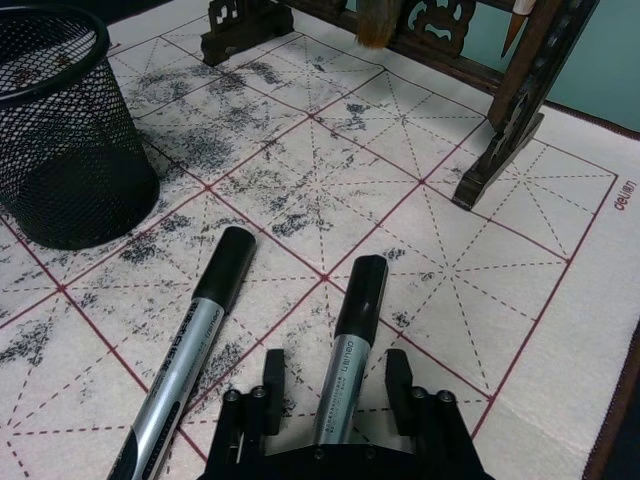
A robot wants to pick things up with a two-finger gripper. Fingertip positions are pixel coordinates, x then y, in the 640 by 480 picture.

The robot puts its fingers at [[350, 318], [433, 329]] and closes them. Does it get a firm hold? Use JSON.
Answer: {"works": false, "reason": "finger_hits_object"}

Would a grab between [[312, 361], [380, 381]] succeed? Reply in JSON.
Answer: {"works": true}

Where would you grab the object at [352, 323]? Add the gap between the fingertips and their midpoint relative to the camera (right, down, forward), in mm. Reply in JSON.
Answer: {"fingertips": [[310, 332], [395, 355]], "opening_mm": 42, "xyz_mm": [17, 50, 190]}

